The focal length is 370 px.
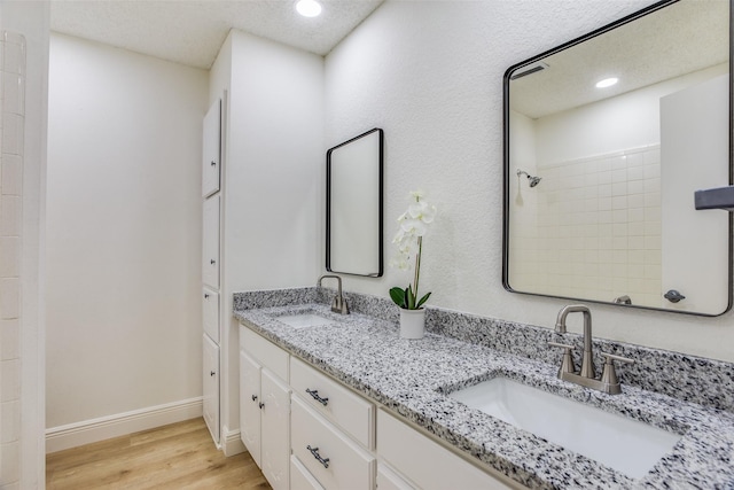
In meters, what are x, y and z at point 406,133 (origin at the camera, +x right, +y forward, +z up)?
(0.19, 1.77, 0.53)

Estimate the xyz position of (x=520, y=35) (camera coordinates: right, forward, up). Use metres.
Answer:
(0.53, 1.29, 0.73)

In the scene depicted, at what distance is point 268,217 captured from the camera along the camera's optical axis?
2.21 metres

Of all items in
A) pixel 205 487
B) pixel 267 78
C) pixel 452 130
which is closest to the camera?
pixel 452 130

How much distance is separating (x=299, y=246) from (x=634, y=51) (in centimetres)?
183

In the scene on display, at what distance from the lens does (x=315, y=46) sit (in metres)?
2.30

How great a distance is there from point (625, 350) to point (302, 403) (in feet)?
3.48

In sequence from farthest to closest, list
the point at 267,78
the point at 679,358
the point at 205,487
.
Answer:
the point at 267,78
the point at 205,487
the point at 679,358

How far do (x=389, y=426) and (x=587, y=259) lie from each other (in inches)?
29.1

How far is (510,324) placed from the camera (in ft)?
4.17

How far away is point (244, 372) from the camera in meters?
1.98

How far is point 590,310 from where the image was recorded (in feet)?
3.43

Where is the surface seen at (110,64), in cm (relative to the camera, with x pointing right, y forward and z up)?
(-160, 233, 113)

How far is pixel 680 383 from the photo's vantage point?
89 centimetres

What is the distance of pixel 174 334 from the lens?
2.53 meters

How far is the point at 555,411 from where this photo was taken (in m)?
1.00

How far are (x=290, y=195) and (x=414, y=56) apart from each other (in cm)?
106

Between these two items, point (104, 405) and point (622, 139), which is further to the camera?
point (104, 405)

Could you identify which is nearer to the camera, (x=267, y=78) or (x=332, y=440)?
(x=332, y=440)

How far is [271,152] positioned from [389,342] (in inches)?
54.3

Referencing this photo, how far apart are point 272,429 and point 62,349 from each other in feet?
4.95

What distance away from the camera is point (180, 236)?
254 centimetres

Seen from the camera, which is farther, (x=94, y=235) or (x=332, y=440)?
(x=94, y=235)
